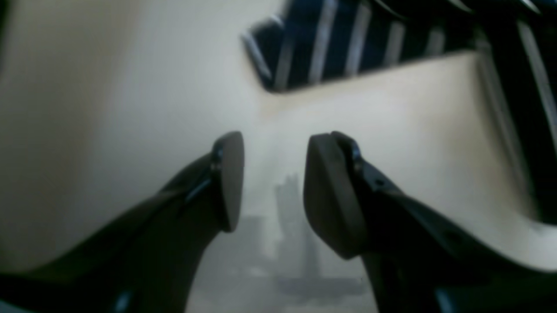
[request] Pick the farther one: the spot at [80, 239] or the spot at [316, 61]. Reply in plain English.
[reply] Depth comparison of the spot at [80, 239] and the spot at [316, 61]: the farther is the spot at [80, 239].
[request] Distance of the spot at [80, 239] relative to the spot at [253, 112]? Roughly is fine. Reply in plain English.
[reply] The vector from the spot at [253, 112] to the spot at [80, 239] has a length of 22 cm.
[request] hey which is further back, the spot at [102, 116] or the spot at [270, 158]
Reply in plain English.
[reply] Between the spot at [270, 158] and the spot at [102, 116], the one that lies farther from the camera is the spot at [102, 116].
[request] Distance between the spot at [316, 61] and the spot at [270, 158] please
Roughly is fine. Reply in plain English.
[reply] In the real scene, the spot at [316, 61] and the spot at [270, 158] are separated by 9 cm, point to point.
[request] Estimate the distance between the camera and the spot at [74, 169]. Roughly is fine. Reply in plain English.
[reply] Relative to the camera, the spot at [74, 169] sits at a depth of 24 cm.
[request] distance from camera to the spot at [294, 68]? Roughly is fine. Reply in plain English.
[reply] The spot at [294, 68] sits 19 cm from the camera.
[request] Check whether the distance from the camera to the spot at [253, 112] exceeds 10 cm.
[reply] yes
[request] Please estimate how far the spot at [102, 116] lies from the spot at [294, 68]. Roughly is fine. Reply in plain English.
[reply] The distance separating the spot at [102, 116] and the spot at [294, 68] is roughly 20 cm.
